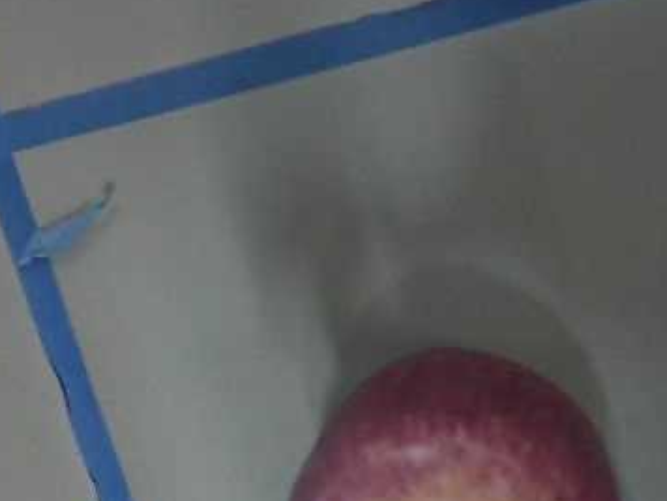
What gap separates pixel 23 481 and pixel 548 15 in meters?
0.184

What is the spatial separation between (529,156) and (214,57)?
80 millimetres

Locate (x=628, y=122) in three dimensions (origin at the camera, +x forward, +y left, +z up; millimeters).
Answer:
(200, -70, 30)

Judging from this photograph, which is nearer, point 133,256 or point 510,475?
point 510,475

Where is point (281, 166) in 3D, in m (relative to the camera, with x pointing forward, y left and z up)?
(0.218, 0.012, 0.021)

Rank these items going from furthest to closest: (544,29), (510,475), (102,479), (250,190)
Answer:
(102,479)
(250,190)
(544,29)
(510,475)

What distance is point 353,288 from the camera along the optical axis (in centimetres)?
22.0

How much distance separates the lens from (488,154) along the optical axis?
20.8cm

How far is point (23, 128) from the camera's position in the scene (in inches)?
9.01

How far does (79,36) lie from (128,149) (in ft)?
0.094

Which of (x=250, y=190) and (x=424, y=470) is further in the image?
(x=250, y=190)

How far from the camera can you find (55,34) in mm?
223

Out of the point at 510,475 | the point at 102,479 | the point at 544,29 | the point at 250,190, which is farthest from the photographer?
the point at 102,479

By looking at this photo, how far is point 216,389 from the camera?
9.13 inches

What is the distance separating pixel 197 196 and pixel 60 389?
0.066 metres

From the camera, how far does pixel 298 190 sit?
8.60 inches

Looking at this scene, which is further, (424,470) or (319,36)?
(319,36)

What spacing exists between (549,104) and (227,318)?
0.319ft

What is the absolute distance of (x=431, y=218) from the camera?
0.700ft

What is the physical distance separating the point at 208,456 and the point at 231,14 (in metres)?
0.114

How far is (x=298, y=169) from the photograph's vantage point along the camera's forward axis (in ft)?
0.714

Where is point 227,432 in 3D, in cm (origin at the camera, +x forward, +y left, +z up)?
(23.4, 2.8, -4.8)

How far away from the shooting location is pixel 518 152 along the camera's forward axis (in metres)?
0.207
